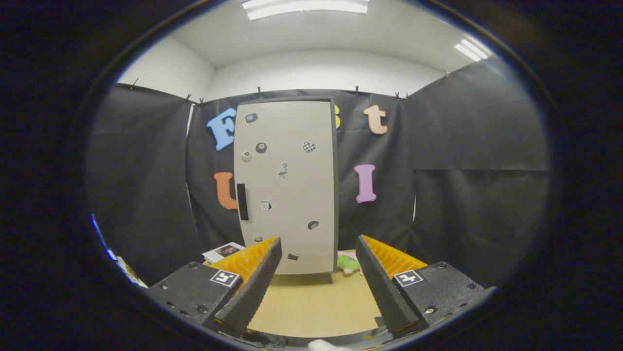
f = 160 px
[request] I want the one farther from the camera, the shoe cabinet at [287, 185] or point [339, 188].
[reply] point [339, 188]
